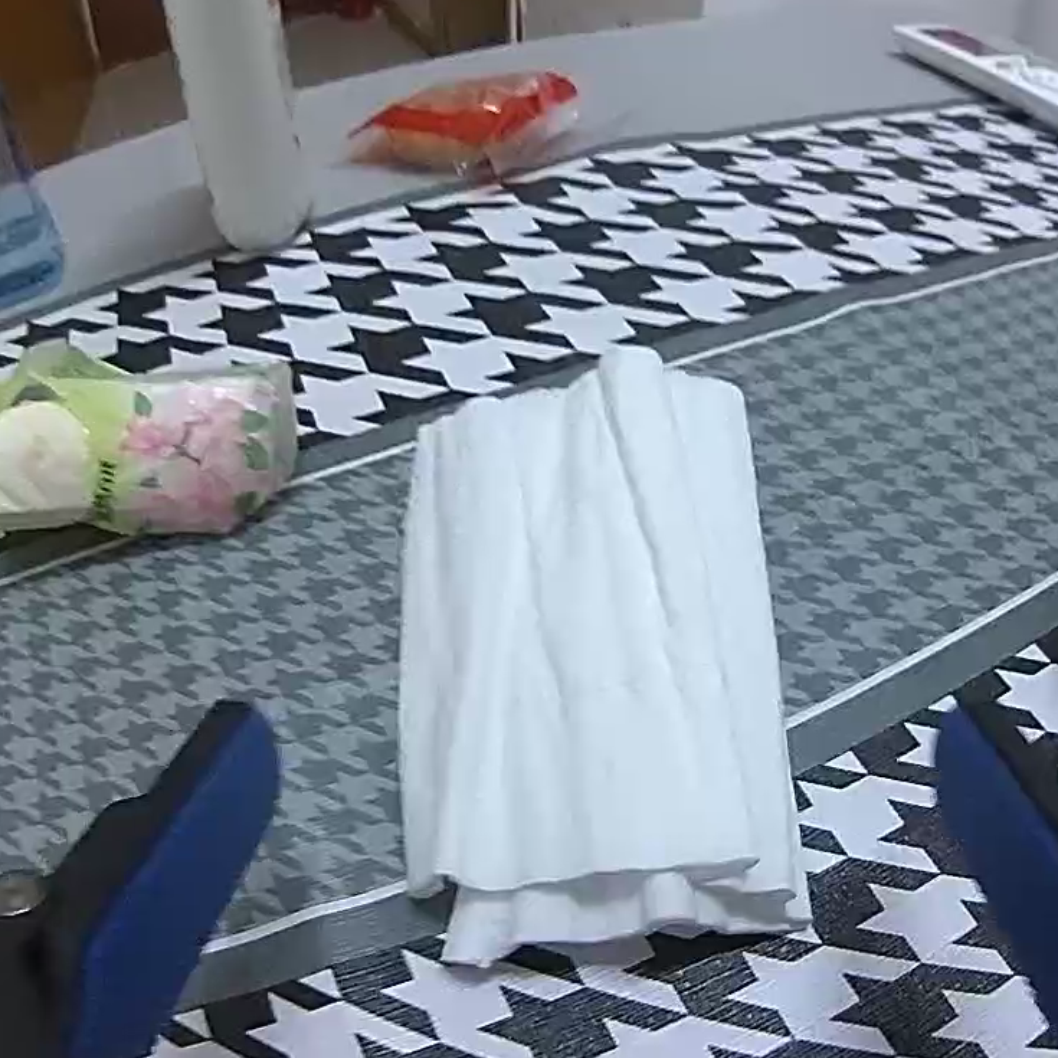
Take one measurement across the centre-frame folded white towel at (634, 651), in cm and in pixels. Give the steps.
Physical span ≈ 6.6 cm
Edges: (398, 680), (774, 634)
Span in the image = √((774 − 398)² + (680 − 634)²) = 379 px
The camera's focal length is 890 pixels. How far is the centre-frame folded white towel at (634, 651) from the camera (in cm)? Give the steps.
Depth = focal length × physical span / span in the image = 890 × 6.6 / 379 = 15.5 cm
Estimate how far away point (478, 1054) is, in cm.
11.3
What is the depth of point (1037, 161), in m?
0.346
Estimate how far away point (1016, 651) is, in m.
0.166
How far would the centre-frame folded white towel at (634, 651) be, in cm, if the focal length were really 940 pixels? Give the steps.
Depth = focal length × physical span / span in the image = 940 × 6.6 / 379 = 16.4 cm
